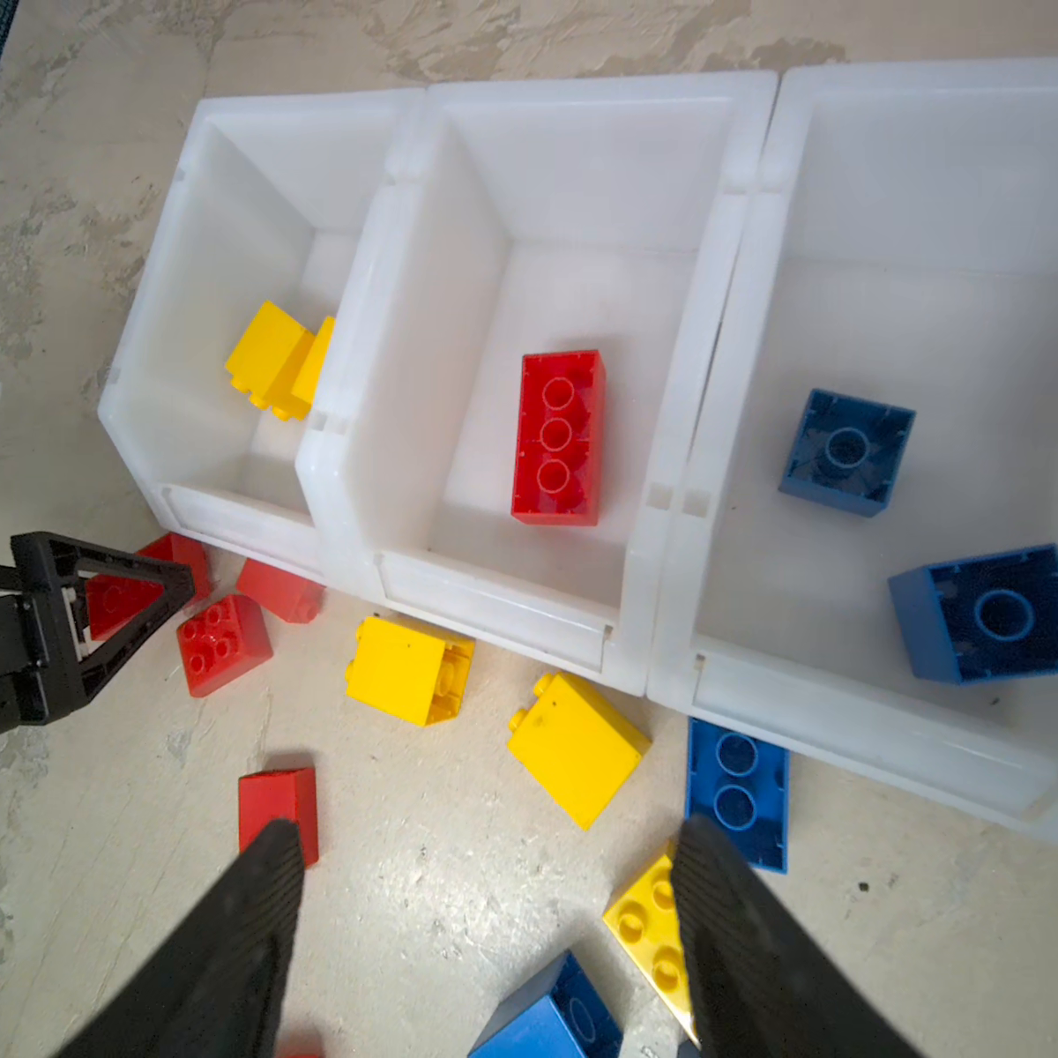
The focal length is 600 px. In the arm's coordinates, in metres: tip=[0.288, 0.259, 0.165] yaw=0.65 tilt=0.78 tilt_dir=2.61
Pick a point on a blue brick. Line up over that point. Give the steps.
Blue brick: pixel (736, 769)
Where the gripper would land: (614, 768)
Offset right in the picture ~ 0.039 m
Offset up in the picture ~ 0.000 m
Picture right, in the arm's axes = (cos(yaw), sin(yaw)) = (cos(0.65), sin(0.65)) = (0.796, 0.605)
Picture up, in the arm's axes = (-sin(yaw), cos(yaw)) = (-0.605, 0.796)
Move = offset right * picture right + offset up * picture up = 0.039 * (0.796, 0.605) + 0.000 * (-0.605, 0.796) = (0.031, 0.024) m
Target = tip + move = (0.288, 0.259) + (0.031, 0.024) = (0.319, 0.283) m
Length of the move = sqrt(0.031**2 + 0.024**2) = 0.039 m
Lined up before the move (within 0.02 m)? 0.039 >= 0.02, so no
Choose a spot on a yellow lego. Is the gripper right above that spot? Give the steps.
Yellow lego: pixel (577, 743)
Where the gripper would land: (614, 768)
Offset right in the picture ~ -0.012 m
Offset up in the picture ~ 0.008 m
Picture right, in the arm's axes = (cos(yaw), sin(yaw)) = (cos(0.65), sin(0.65)) = (0.796, 0.605)
Picture up, in the arm's axes = (-sin(yaw), cos(yaw)) = (-0.605, 0.796)
Move = offset right * picture right + offset up * picture up = -0.012 * (0.796, 0.605) + 0.008 * (-0.605, 0.796) = (-0.014, -0.001) m
Target = tip + move = (0.288, 0.259) + (-0.014, -0.001) = (0.274, 0.258) m
Length of the move = sqrt((-0.014)**2 + (-0.001)**2) = 0.014 m
Lined up (within 0.02 m)? 0.014 < 0.02, so yes
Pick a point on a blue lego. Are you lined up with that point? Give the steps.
Blue lego: pixel (988, 614)
Where the gripper would land: (614, 768)
Offset right in the picture ~ 0.112 m
Offset up in the picture ~ 0.045 m
Picture right, in the arm's axes = (cos(yaw), sin(yaw)) = (cos(0.65), sin(0.65)) = (0.796, 0.605)
Picture up, in the arm's axes = (-sin(yaw), cos(yaw)) = (-0.605, 0.796)
Move = offset right * picture right + offset up * picture up = 0.112 * (0.796, 0.605) + 0.045 * (-0.605, 0.796) = (0.062, 0.104) m
Target = tip + move = (0.288, 0.259) + (0.062, 0.104) = (0.350, 0.363) m
Length of the move = sqrt(0.062**2 + 0.104**2) = 0.121 m
Lined up (within 0.02 m)? 0.121 >= 0.02, so no
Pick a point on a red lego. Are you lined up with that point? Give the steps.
Red lego: pixel (560, 424)
Where the gripper would land: (614, 768)
Offset right in the picture ~ -0.015 m
Offset up in the picture ~ 0.121 m
Picture right, in the arm's axes = (cos(yaw), sin(yaw)) = (cos(0.65), sin(0.65)) = (0.796, 0.605)
Picture up, in the arm's axes = (-sin(yaw), cos(yaw)) = (-0.605, 0.796)
Move = offset right * picture right + offset up * picture up = -0.015 * (0.796, 0.605) + 0.121 * (-0.605, 0.796) = (-0.085, 0.087) m
Target = tip + move = (0.288, 0.259) + (-0.085, 0.087) = (0.203, 0.346) m
Length of the move = sqrt((-0.085)**2 + 0.087**2) = 0.122 m
Lined up (within 0.02 m)? 0.122 >= 0.02, so no
